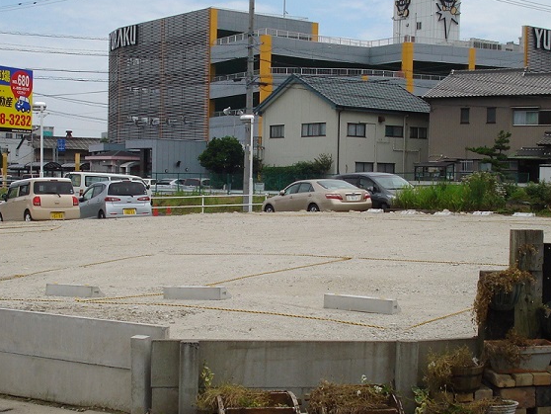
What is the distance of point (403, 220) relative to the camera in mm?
23048

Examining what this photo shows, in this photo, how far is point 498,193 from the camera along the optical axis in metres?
27.4

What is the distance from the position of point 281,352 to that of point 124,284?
20.5ft

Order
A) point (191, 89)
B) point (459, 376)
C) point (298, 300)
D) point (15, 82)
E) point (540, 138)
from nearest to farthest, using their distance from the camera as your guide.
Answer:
1. point (459, 376)
2. point (15, 82)
3. point (298, 300)
4. point (540, 138)
5. point (191, 89)

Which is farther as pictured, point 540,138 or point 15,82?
point 540,138

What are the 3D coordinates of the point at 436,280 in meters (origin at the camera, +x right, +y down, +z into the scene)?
(2.51, 1.14, 12.48)

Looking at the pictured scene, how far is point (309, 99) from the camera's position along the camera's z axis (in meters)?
56.0

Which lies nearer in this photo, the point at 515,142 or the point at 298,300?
the point at 298,300

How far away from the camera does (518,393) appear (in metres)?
7.02

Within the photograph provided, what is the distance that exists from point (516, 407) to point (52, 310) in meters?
5.55

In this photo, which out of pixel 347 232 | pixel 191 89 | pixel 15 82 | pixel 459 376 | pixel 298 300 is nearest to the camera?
pixel 459 376

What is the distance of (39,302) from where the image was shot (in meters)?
10.4

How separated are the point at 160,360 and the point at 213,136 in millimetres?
64234

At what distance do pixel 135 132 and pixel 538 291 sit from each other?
73.3 m

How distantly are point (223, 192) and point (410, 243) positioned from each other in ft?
103

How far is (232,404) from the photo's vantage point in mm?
6429

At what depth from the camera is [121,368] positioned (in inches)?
276

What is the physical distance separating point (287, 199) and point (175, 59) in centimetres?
4647

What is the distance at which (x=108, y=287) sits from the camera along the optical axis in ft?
40.1

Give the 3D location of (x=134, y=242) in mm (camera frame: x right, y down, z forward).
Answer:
(-3428, 865, 19233)

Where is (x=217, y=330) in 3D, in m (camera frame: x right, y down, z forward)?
(-0.63, 1.34, 8.61)

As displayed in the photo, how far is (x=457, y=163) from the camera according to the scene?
5241 centimetres

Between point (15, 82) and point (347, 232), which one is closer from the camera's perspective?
point (15, 82)
